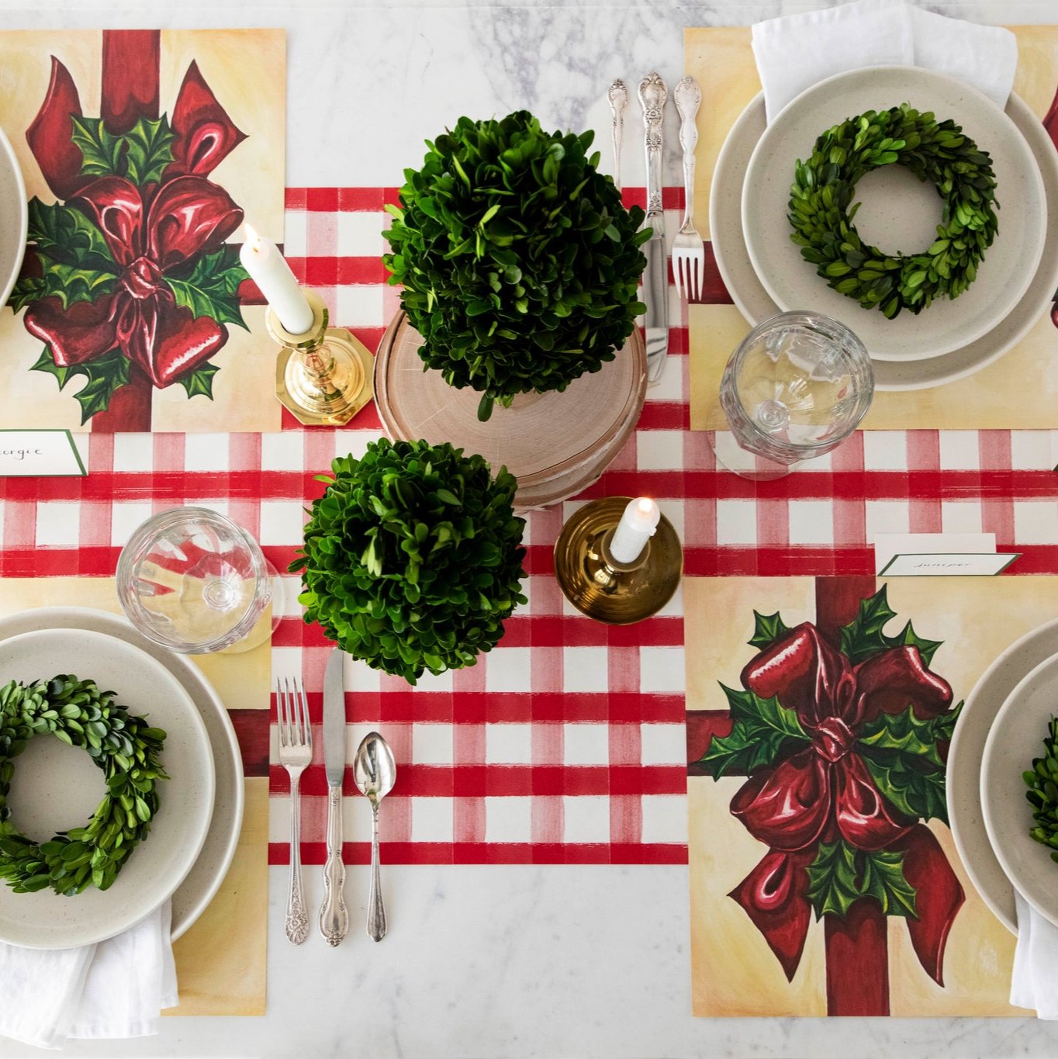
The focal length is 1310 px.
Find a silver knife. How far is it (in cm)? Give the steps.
Position in the image: (658, 223)
Opposite edges: (654, 73), (655, 380)
Size in pixels = √((655 − 654)² + (380 − 73)²) = 307 px
True size ≈ 23.5 cm
Depth = focal length × true size / size in pixels = 1310 × 23.5 / 307 = 100.3 cm
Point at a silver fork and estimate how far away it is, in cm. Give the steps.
Position in the image: (295, 770)
Opposite edges: (292, 679), (296, 943)
Size in pixels = √((296 − 292)² + (943 − 679)²) = 264 px
True size ≈ 19.9 cm
Depth = focal length × true size / size in pixels = 1310 × 19.9 / 264 = 98.7 cm
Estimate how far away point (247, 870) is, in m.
0.99
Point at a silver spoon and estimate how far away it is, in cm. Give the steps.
Position in the image: (374, 789)
Opposite edges: (374, 731), (376, 939)
Size in pixels = √((376 − 374)² + (939 − 731)²) = 208 px
True size ≈ 15.6 cm
Depth = focal length × true size / size in pixels = 1310 × 15.6 / 208 = 98.2 cm
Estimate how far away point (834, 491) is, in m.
1.01
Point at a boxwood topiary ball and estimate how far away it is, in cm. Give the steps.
Position in the image: (515, 258)
Opposite edges: (487, 121), (542, 392)
Size in pixels = √((542 − 487)² + (392 − 121)²) = 277 px
True size ≈ 16.3 cm
Depth = focal length × true size / size in pixels = 1310 × 16.3 / 277 = 77.1 cm
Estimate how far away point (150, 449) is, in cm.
101.6
